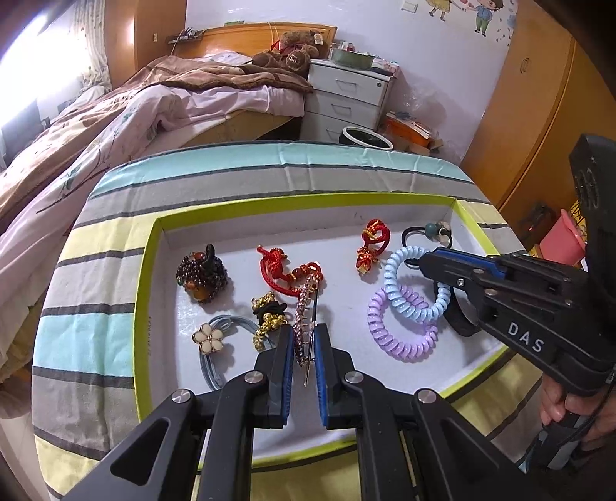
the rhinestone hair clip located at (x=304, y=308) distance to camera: 14cm
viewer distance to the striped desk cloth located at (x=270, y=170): 24cm
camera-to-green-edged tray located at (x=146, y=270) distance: 12cm
